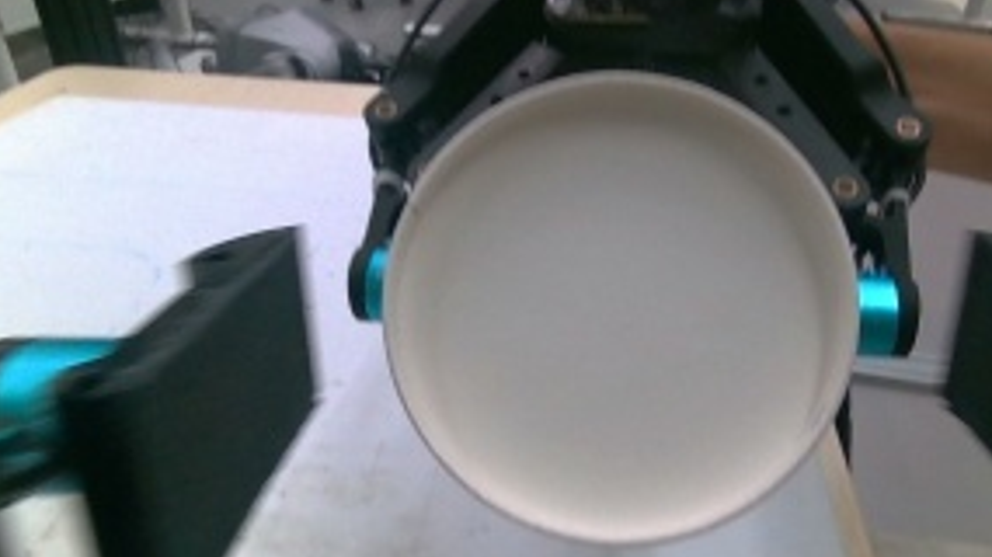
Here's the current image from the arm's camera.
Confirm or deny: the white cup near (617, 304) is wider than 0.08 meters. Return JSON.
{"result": false}
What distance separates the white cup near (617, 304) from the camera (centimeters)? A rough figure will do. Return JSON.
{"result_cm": 9}
